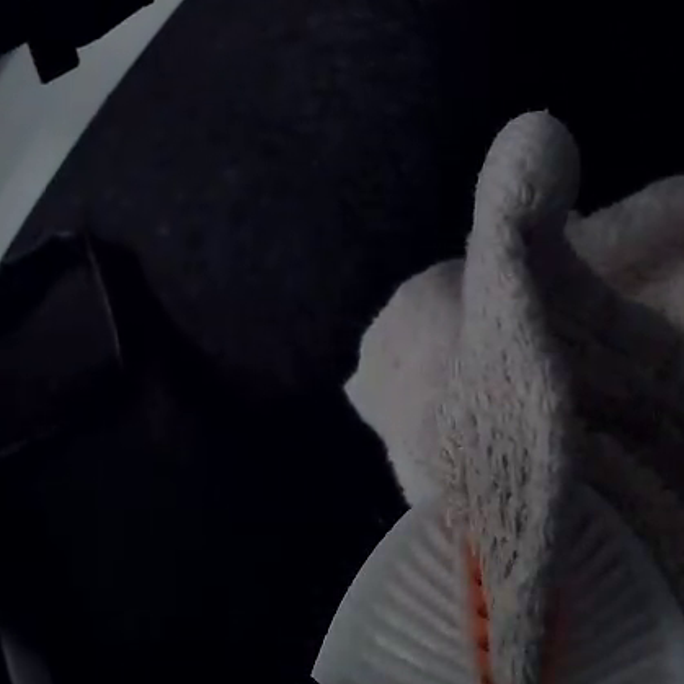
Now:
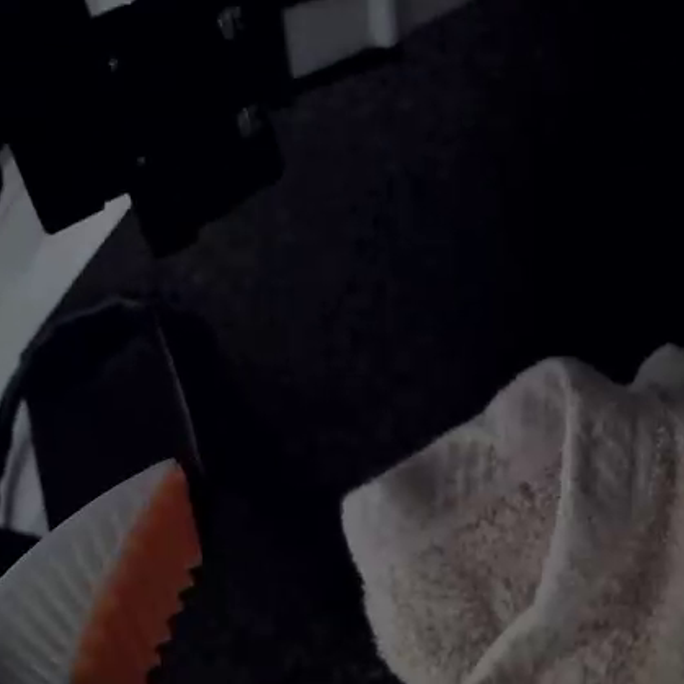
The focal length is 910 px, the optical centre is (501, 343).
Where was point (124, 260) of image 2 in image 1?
[64, 200]
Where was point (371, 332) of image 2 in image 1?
[275, 230]
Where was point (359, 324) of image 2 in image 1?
[265, 224]
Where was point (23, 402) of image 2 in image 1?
out of view
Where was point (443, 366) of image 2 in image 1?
[337, 252]
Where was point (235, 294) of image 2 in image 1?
[159, 215]
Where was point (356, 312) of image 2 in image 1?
[263, 214]
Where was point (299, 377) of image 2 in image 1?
[212, 281]
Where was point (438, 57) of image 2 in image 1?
out of view
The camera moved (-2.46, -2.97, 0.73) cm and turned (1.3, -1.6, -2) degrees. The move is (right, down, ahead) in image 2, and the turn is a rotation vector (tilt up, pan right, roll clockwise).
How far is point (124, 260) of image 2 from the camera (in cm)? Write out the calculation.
Same point in image 1: (64, 200)
Lens distortion: too large to triangulate
Depth ≈ 39.9 cm
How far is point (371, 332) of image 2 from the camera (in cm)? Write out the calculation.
Same point in image 1: (275, 230)
Lens distortion: too large to triangulate
Depth ≈ 28.9 cm
